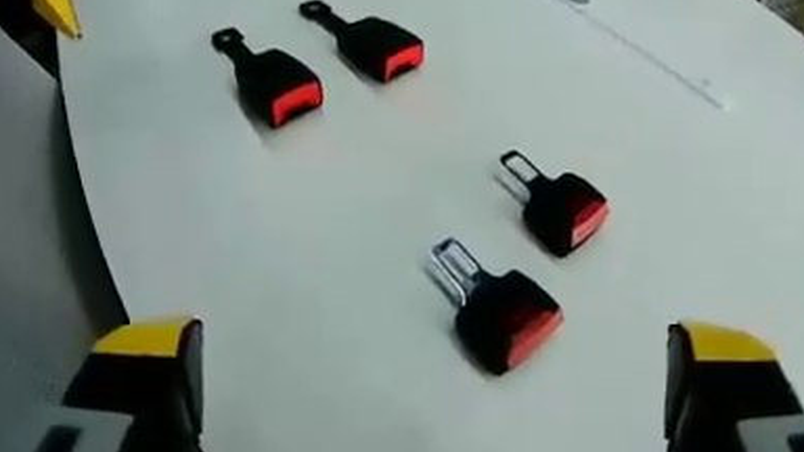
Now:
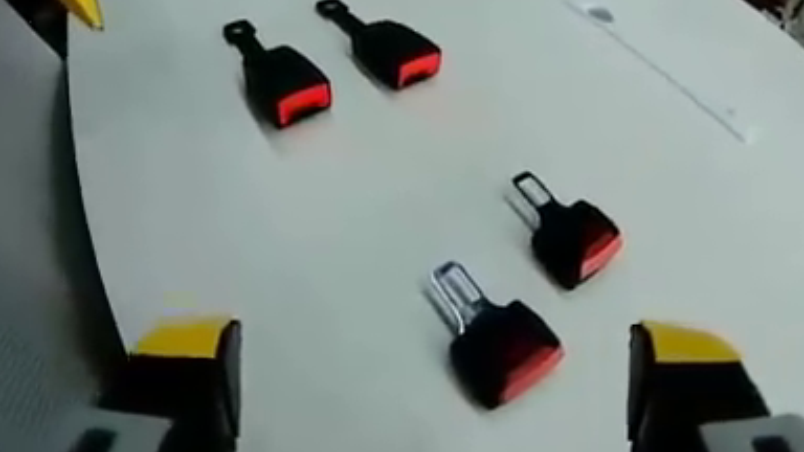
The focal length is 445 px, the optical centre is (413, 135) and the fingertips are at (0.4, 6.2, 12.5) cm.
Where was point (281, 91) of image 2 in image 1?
[273, 91]
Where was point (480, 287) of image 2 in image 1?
[478, 261]
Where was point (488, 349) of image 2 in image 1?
[490, 318]
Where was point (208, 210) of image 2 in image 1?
[210, 209]
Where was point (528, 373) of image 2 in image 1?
[530, 338]
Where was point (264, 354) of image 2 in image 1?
[269, 339]
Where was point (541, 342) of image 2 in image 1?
[540, 307]
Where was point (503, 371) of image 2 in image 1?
[506, 337]
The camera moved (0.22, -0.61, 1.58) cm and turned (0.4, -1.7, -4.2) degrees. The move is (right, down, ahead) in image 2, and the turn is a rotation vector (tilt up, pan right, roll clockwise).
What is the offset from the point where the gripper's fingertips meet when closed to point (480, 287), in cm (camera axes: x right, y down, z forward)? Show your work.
In image 1: (478, 261)
Lens distortion: too large to triangulate
Depth by eye ≈ 25.4 cm
Right of the camera ≈ 4.0 cm
Down from the camera ≈ 9.2 cm
Offset = (right, down, depth) − fingertips = (4.0, 9.2, 25.4) − (0.4, 6.2, 12.5) = (3.6, 3.0, 12.9) cm
Is that point where the fingertips would close? no
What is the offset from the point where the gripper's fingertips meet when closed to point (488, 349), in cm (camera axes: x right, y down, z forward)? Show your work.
In image 1: (490, 318)
Lens distortion: too large to triangulate
Depth by eye ≈ 20.2 cm
Right of the camera ≈ 3.8 cm
Down from the camera ≈ 10.7 cm
Offset = (right, down, depth) − fingertips = (3.8, 10.7, 20.2) − (0.4, 6.2, 12.5) = (3.4, 4.5, 7.7) cm
Is that point where the fingertips would close? no
